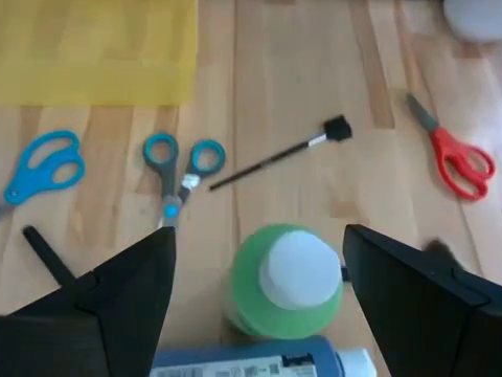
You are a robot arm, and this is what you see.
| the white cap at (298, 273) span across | 26 mm |
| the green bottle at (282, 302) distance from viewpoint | 119 mm |
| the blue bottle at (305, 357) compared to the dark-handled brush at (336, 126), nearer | The blue bottle |
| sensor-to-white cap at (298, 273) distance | 117 mm |
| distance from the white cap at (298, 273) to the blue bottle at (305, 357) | 126 mm |
